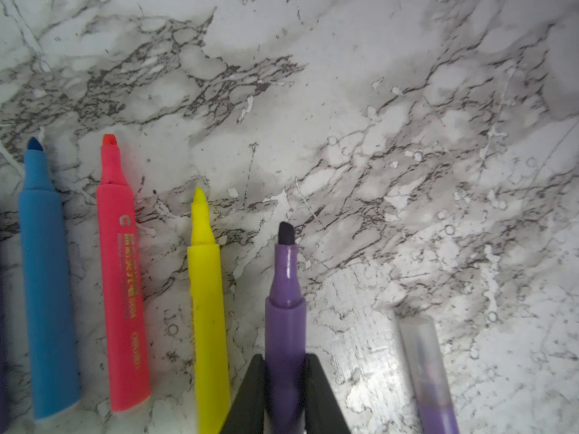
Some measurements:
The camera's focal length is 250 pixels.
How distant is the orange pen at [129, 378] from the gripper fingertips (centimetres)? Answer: approximately 7 cm
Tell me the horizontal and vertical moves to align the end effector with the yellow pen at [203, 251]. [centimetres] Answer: left by 4 cm, up by 3 cm
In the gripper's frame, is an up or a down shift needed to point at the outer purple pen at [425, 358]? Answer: down
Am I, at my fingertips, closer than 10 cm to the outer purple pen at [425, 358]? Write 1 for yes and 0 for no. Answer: 1
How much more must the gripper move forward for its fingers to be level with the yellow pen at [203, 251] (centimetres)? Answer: approximately 3 cm
